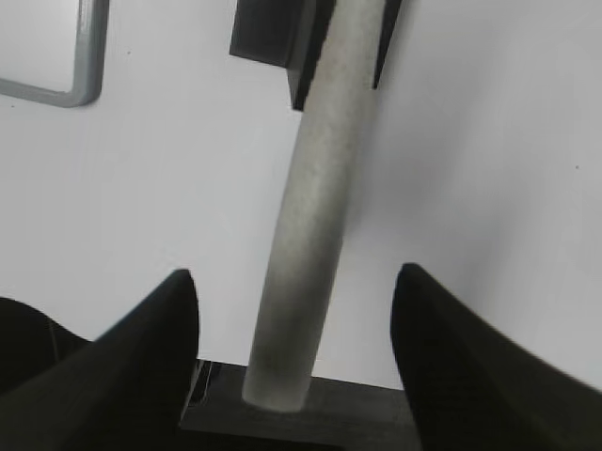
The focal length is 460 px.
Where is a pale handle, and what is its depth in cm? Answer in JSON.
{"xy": [315, 208], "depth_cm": 11.1}
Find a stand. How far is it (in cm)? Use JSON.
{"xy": [274, 28], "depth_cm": 22.6}
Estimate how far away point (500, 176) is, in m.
0.268
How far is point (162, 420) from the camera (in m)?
0.092
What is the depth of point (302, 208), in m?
0.112
